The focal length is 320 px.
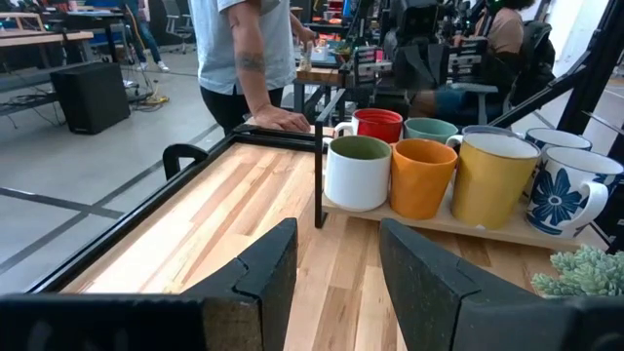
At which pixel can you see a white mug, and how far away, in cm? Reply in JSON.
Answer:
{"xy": [358, 173], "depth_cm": 44.4}

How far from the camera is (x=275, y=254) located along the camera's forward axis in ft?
0.25

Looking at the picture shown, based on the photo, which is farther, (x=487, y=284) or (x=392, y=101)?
(x=392, y=101)

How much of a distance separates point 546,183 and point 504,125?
0.867 ft

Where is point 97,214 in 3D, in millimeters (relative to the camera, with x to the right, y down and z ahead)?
(-1433, 236, 2065)

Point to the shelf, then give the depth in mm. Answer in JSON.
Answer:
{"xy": [439, 221], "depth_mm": 468}

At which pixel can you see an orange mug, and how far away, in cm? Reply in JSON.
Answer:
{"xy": [424, 177], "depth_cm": 42.5}

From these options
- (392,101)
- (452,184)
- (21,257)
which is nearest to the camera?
(452,184)

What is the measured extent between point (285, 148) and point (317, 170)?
348mm

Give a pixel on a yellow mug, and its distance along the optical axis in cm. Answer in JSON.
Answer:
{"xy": [494, 180], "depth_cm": 40.9}

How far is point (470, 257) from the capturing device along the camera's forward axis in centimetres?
46.8

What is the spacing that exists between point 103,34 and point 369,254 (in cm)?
521.2

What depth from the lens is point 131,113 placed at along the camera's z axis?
387.4cm

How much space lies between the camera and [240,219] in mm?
532

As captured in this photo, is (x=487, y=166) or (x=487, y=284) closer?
(x=487, y=284)

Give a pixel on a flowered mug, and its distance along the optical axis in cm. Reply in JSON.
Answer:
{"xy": [565, 190], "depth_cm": 40.0}

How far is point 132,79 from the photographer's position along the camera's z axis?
4677 mm

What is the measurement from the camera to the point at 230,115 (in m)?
1.21

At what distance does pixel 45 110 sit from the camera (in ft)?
12.59

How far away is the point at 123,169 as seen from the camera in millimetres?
2630

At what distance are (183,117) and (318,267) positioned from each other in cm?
380.0

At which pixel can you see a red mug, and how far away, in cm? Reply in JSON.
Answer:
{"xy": [379, 125], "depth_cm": 52.4}

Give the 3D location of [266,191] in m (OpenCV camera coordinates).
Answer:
(-0.092, 0.026, 0.615)
